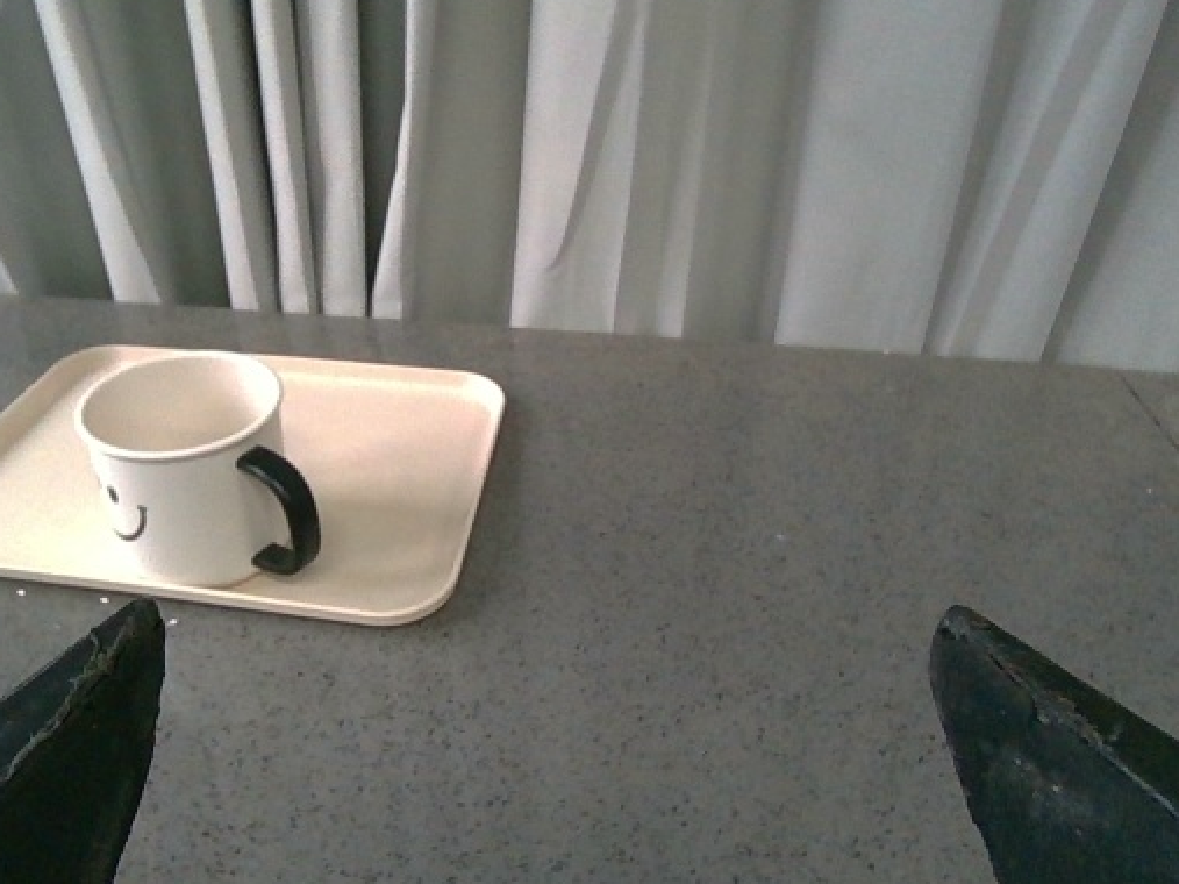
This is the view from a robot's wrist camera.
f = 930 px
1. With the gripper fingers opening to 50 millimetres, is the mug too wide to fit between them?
yes
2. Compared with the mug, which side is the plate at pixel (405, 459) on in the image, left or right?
right
